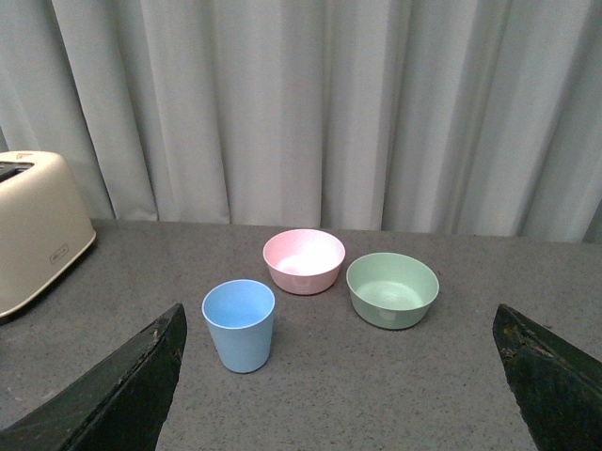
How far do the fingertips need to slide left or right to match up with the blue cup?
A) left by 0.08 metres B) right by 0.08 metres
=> A
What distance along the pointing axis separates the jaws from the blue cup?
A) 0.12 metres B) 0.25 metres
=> B
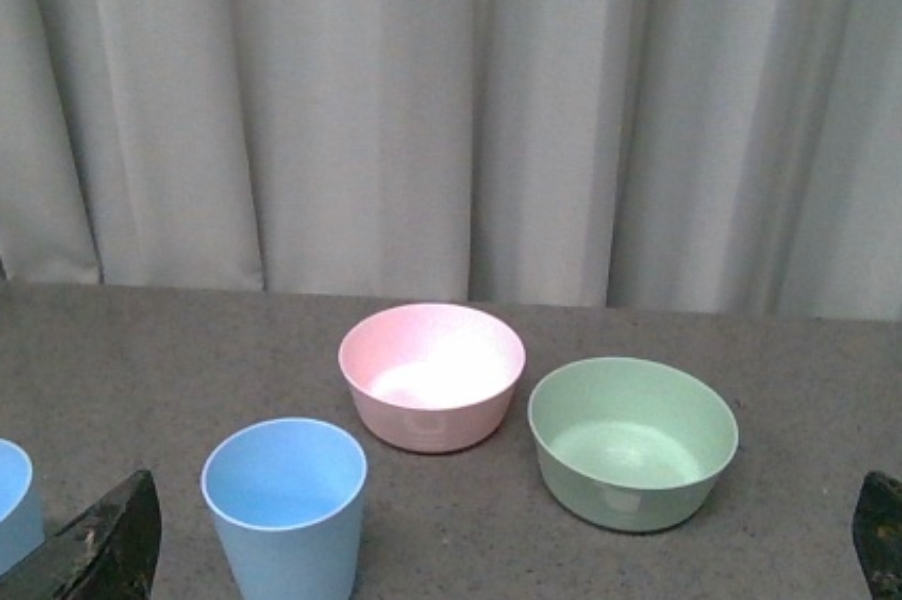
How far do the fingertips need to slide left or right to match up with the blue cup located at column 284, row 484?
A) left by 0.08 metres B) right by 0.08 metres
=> A
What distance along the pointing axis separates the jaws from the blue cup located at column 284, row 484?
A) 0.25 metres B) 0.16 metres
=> A
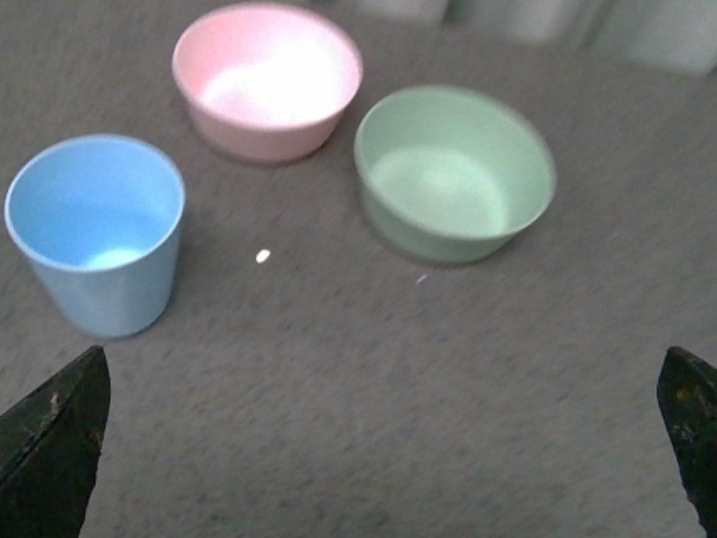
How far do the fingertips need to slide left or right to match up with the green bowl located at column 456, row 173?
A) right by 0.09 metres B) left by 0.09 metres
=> A
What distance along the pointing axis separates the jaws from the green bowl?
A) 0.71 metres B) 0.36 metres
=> B
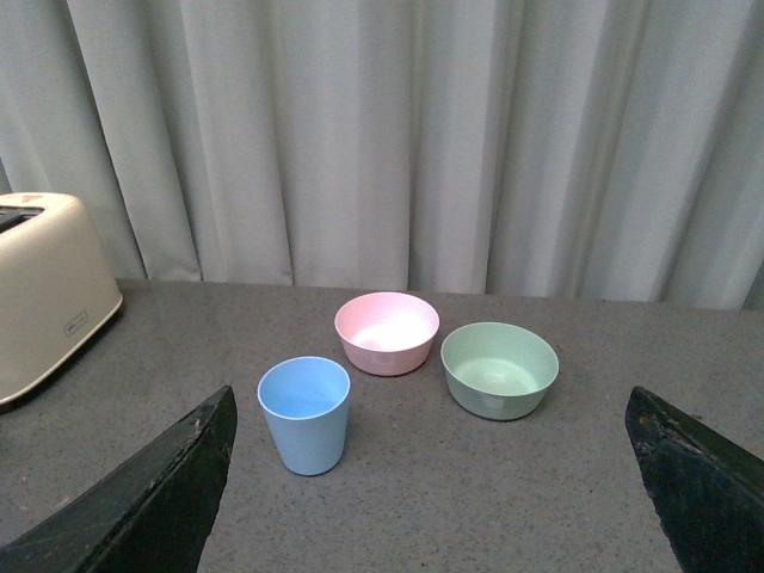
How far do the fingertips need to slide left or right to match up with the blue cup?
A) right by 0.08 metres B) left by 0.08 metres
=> B
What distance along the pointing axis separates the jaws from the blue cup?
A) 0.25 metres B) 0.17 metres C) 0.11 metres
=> A
